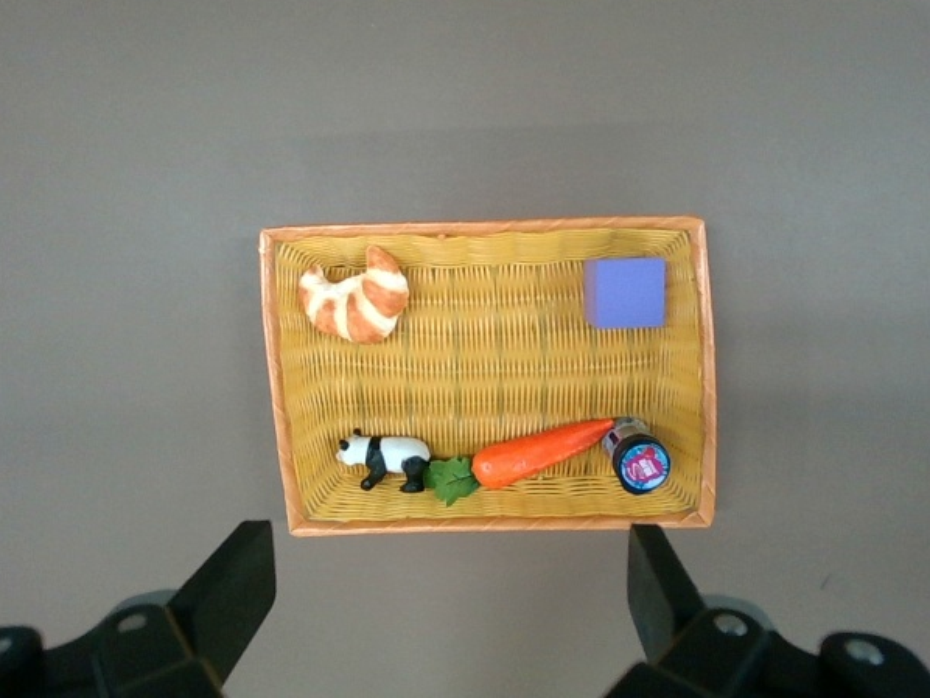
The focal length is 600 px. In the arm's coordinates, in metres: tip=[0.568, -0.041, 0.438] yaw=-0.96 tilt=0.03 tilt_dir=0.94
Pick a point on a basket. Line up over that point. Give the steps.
Basket: pixel (492, 356)
Going straight down, the gripper lands at: (483, 368)
Gap right in the image ≈ 0.009 m
Gap up in the image ≈ 0.011 m
Image right, in the arm's axes = (cos(yaw), sin(yaw)) = (cos(-0.96), sin(-0.96)) = (0.574, -0.819)
Image up, in the arm's axes = (-sin(yaw), cos(yaw)) = (0.819, 0.574)
Move = gap right · image right + gap up · image up = 0.009 · (0.574, -0.819) + 0.011 · (0.819, 0.574) = (0.014, -0.001) m
Target = tip + move = (0.568, -0.041) + (0.014, -0.001) = (0.582, -0.042) m
Distance to move = √(0.014² + (-0.001)²) = 0.014 m
Already lined up (within 0.02 m)? 0.014 < 0.02, so yes
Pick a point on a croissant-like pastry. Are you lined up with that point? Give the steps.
Croissant-like pastry: pixel (356, 308)
Going straight down, the gripper lands at: (483, 368)
Gap right in the image ≈ -0.113 m
Gap up in the image ≈ 0.062 m
Image right, in the arm's axes = (cos(yaw), sin(yaw)) = (cos(-0.96), sin(-0.96)) = (0.574, -0.819)
Image up, in the arm's axes = (-sin(yaw), cos(yaw)) = (0.819, 0.574)
Move = gap right · image right + gap up · image up = -0.113 · (0.574, -0.819) + 0.062 · (0.819, 0.574) = (-0.014, 0.128) m
Target = tip + move = (0.568, -0.041) + (-0.014, 0.128) = (0.554, 0.087) m
Distance to move = √((-0.014)² + 0.128²) = 0.129 m
Lined up (within 0.02 m)? 0.129 ≥ 0.02, so no
